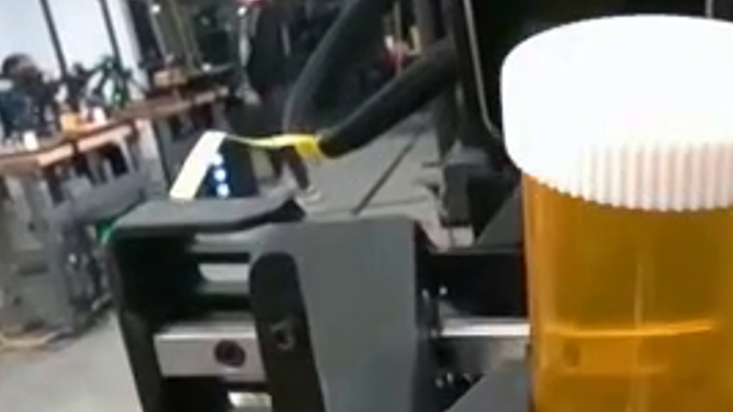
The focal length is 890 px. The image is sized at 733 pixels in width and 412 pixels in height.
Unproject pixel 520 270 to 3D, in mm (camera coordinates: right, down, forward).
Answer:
(28, 12, 160)

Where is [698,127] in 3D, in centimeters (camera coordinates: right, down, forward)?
(2.4, -0.6, 6.2)

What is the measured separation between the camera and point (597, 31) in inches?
3.02

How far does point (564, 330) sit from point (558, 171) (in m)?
0.016

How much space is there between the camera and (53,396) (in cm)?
378.0

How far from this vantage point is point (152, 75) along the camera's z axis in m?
5.932

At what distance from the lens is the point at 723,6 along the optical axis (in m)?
0.146

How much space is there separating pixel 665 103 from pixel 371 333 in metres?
0.084

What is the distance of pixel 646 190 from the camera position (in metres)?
0.064

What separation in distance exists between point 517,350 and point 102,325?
4.741 metres

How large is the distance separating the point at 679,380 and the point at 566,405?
1.1 cm

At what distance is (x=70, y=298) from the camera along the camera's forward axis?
4804 mm

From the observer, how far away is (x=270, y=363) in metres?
0.159

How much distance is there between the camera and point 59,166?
200.92 inches

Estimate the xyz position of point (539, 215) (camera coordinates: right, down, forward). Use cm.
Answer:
(1.5, 0.1, 7.3)

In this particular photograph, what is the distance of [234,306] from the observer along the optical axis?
18.3 centimetres
